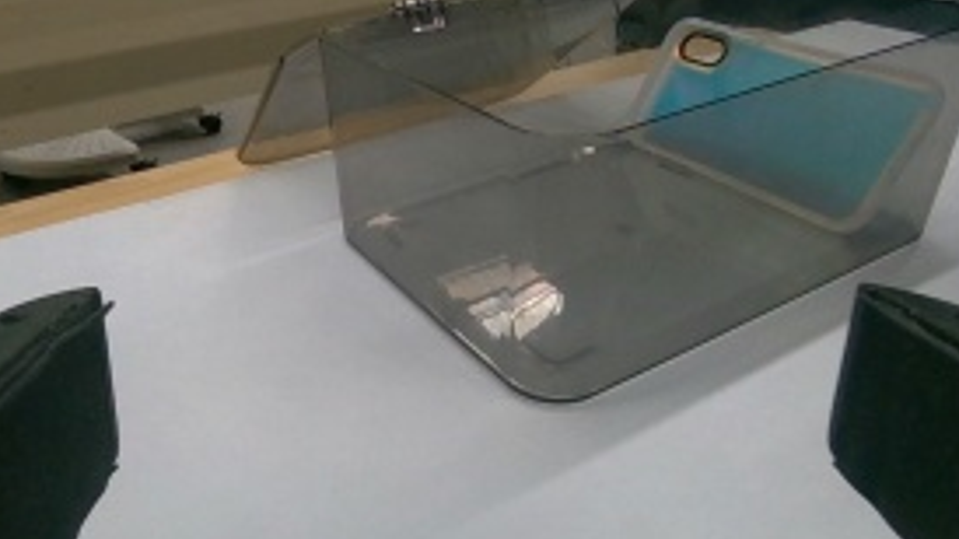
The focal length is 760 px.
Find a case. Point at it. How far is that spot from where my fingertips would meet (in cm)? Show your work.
Where the fingertips would meet: pixel (454, 320), depth ≈ 11.4 cm
Case: pixel (642, 141), depth ≈ 21.5 cm
Forward = object depth - fingertip depth = 21.5 - 11.4 = 10.1 cm
Right of the fingertips ≈ 6.2 cm
Down from the fingertips ≈ -4.4 cm
Total distance = sqrt(forward^2 + right^2 + down^2) = sqrt(10.1^2 + 6.2^2 + (-4.4)^2) = 12.6 cm
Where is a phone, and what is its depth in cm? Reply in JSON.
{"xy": [778, 120], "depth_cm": 24.1}
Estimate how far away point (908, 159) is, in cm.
29.5
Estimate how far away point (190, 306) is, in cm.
32.7
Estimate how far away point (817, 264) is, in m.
0.296
